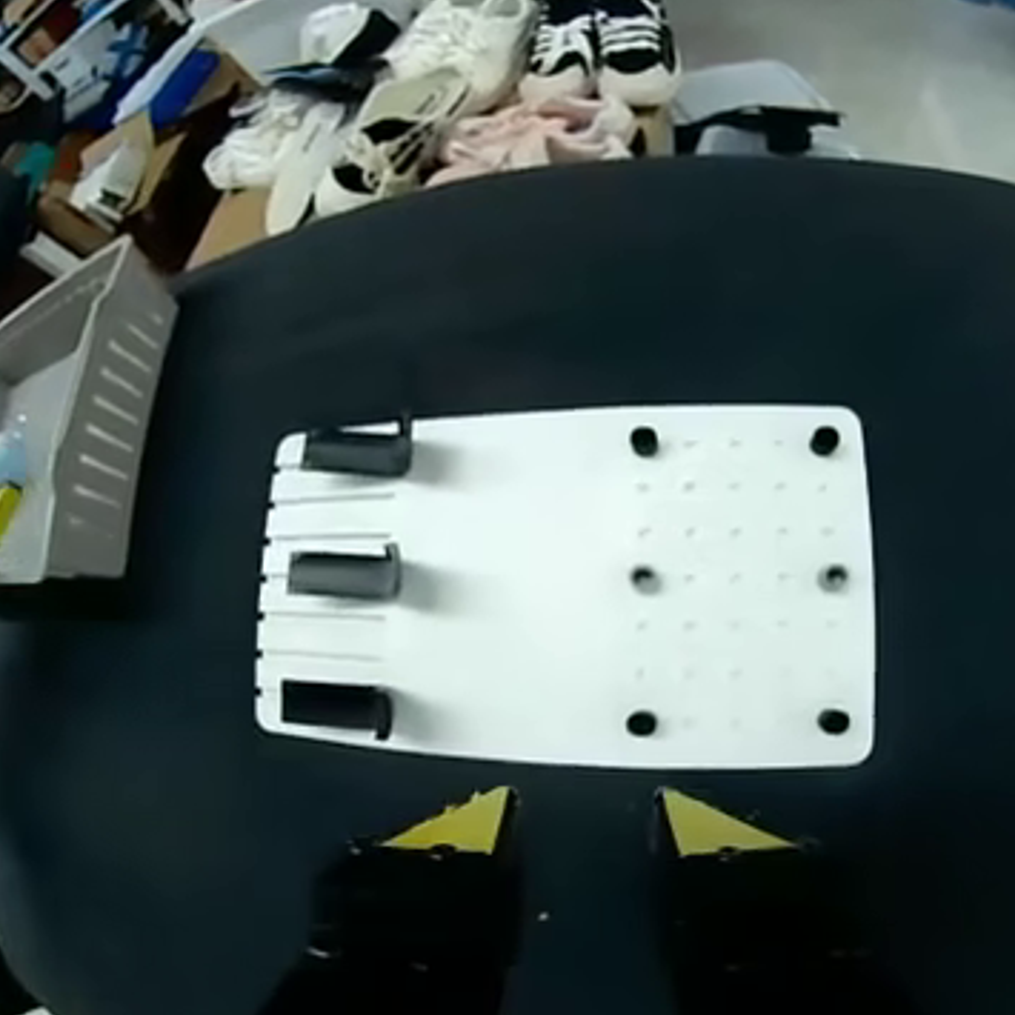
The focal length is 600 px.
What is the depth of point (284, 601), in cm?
28.5
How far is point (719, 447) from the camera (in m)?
0.259
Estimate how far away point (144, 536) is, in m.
0.324
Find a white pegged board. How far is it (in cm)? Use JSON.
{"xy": [747, 590], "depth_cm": 24.8}
